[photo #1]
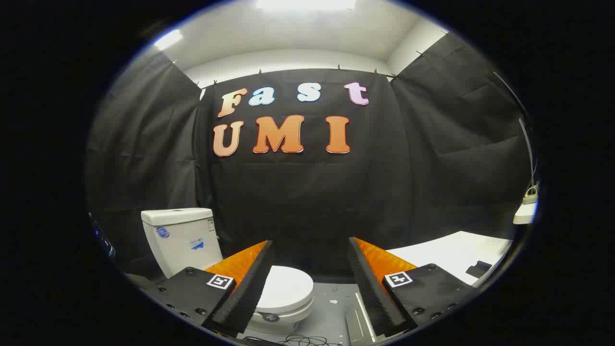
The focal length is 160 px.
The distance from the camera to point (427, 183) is 95.7 centimeters.
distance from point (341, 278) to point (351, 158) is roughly 117.3 centimeters
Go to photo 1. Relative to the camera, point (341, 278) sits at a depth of 110.8 centimeters.
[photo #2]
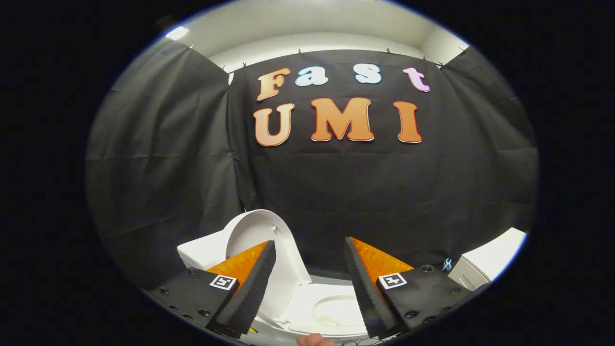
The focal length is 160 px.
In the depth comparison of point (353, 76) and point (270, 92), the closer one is point (353, 76).
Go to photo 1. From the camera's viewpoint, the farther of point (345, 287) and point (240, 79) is point (240, 79).
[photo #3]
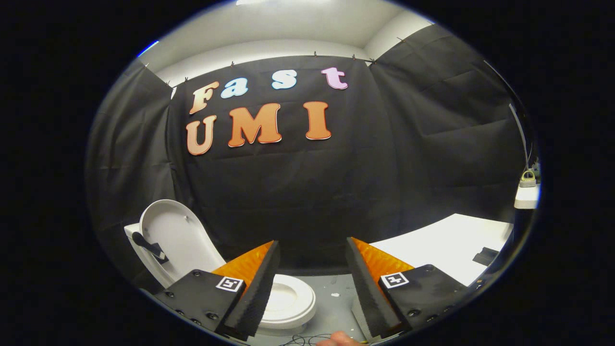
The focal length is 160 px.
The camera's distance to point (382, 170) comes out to 108.5 centimeters.
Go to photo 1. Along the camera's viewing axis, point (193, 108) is 127.8 centimeters out.
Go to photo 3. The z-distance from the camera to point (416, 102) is 90.1 centimeters.
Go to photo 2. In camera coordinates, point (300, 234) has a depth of 114.3 centimeters.
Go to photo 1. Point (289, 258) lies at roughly 115.1 centimeters from the camera.
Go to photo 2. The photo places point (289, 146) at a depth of 111.4 centimeters.
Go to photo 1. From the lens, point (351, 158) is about 113.9 centimeters away.
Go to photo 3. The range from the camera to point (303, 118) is 107.0 centimeters.
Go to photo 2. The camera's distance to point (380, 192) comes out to 95.6 centimeters.
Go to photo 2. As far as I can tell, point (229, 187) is 114.9 centimeters from the camera.
